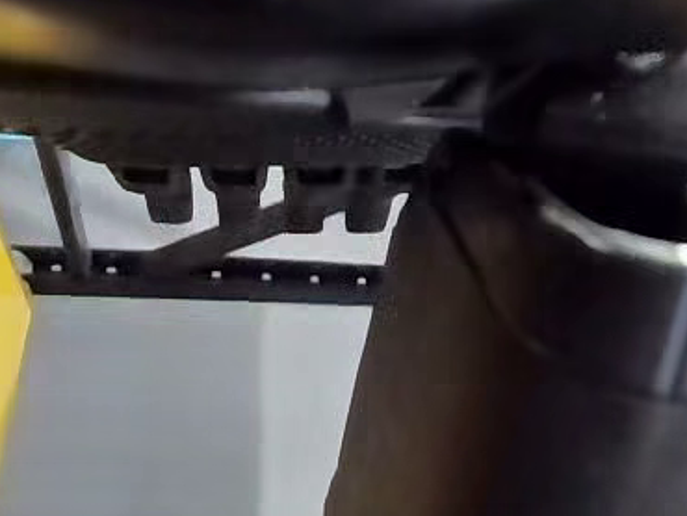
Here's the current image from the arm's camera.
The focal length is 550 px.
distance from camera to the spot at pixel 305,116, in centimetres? The spot at pixel 305,116 sits about 5.9cm away.
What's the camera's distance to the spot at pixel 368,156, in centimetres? Maybe 7.3cm.
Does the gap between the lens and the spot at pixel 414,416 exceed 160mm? No.
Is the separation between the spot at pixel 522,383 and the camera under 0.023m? No.
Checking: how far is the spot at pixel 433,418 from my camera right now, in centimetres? 6.3cm, roughly.
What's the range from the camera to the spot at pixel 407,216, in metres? The spot at pixel 407,216 sits about 0.072m away.
